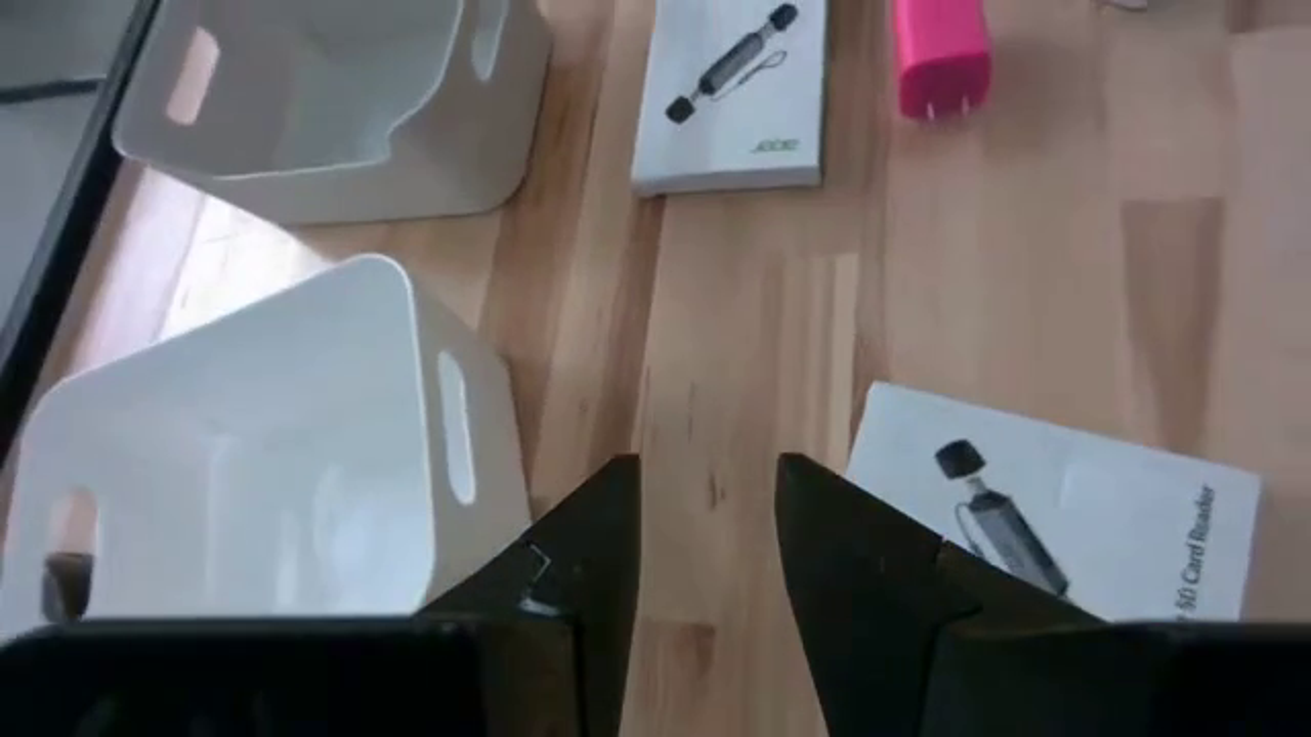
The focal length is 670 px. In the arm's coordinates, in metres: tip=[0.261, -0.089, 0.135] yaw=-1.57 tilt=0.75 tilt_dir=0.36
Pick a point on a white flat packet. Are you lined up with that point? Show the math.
White flat packet: pixel (1066, 521)
Where the gripper would land if lowered straight down: (817, 557)
Gap right in the picture ~ 0.082 m
Gap up in the picture ~ 0.009 m
Picture right, in the arm's axes = (cos(yaw), sin(yaw)) = (cos(-1.57), sin(-1.57)) = (0.001, -1.000)
Picture up, in the arm's axes = (-sin(yaw), cos(yaw)) = (1.000, 0.001)
Move = gap right * picture right + gap up * picture up = 0.082 * (0.001, -1.000) + 0.009 * (1.000, 0.001) = (0.009, -0.082) m
Target = tip + move = (0.261, -0.089) + (0.009, -0.082) = (0.270, -0.171) m
Distance to move = sqrt(0.009**2 + (-0.082)**2) = 0.082 m
Lined up (within 0.02 m)? 0.082 >= 0.02, so no
